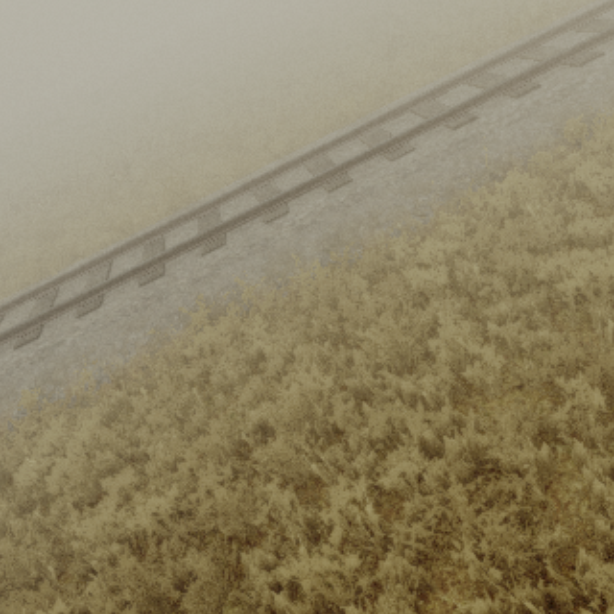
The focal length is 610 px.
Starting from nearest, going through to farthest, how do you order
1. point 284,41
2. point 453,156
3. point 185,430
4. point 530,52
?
1. point 185,430
2. point 453,156
3. point 530,52
4. point 284,41

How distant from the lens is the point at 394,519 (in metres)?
5.81

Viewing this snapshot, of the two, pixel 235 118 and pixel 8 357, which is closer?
pixel 8 357

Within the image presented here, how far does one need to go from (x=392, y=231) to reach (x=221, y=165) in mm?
7630

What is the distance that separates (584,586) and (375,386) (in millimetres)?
2920

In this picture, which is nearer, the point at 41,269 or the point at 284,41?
the point at 41,269

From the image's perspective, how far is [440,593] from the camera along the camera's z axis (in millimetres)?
5132

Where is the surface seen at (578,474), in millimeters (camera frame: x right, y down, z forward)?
(2209, 1318, 5412)

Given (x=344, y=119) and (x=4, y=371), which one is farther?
(x=344, y=119)

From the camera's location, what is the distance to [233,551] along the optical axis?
572 cm

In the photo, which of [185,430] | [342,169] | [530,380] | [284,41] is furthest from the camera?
[284,41]

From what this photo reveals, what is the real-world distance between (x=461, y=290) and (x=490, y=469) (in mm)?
2516

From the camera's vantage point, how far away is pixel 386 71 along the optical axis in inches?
641

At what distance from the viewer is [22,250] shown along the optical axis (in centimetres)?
1796

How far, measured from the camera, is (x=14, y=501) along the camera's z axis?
8292 mm

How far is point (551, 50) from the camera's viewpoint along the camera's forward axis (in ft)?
37.8

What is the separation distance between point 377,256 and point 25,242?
523 inches

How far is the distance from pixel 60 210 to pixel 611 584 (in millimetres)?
18465

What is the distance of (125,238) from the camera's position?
1403 centimetres

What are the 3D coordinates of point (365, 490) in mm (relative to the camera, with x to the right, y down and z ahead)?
(494, 1538, 5676)

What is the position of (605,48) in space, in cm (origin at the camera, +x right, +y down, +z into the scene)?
(531, -463, 1062)

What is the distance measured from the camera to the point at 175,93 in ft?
101
